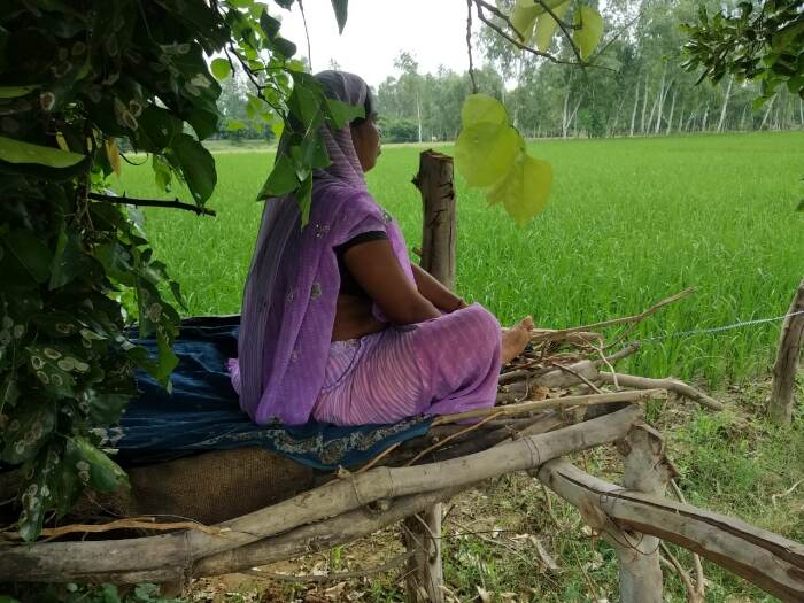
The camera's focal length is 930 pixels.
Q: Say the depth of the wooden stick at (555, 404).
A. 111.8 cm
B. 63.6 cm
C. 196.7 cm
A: C. 196.7 cm
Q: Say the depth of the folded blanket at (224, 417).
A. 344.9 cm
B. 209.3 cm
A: B. 209.3 cm
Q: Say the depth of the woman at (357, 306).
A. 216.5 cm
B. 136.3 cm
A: A. 216.5 cm
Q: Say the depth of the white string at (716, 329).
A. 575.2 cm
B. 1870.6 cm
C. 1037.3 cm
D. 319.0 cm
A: D. 319.0 cm
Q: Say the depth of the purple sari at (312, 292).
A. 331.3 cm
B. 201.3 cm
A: B. 201.3 cm
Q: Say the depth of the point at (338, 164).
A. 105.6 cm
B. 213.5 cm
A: B. 213.5 cm
